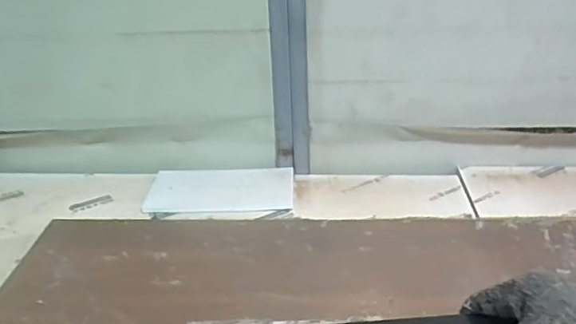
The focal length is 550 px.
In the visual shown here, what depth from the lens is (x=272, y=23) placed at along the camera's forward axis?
1032 millimetres

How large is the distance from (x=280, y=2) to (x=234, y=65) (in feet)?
0.529

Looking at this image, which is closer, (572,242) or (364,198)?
(572,242)

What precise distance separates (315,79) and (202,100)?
24.0cm

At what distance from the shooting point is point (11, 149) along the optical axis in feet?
3.925

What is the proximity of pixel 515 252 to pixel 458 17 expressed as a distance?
17.45 inches

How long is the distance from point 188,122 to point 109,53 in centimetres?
22.1

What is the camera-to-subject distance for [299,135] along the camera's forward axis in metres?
1.142

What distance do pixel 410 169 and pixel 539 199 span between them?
0.866 feet

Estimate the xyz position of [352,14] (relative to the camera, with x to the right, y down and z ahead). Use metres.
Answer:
(0.121, -0.276, 1.034)

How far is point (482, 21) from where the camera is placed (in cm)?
103.3

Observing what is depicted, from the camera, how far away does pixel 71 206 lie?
1.067 metres

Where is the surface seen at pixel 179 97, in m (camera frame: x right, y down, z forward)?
(-0.227, -0.135, 1.154)

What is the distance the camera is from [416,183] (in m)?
1.130

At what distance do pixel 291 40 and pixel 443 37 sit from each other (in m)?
0.291

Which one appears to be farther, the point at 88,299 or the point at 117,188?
the point at 117,188

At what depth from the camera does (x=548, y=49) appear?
3.478 ft

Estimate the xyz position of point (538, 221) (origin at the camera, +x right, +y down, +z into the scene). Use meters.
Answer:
(0.446, 0.106, 0.979)

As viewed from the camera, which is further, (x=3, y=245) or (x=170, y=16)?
(x=170, y=16)

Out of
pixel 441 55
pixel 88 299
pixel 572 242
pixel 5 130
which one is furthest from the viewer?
pixel 5 130

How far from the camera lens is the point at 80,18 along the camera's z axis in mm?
1134

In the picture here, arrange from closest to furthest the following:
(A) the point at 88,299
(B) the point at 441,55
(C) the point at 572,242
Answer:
(A) the point at 88,299 < (C) the point at 572,242 < (B) the point at 441,55

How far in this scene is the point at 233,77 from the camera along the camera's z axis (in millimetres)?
1103
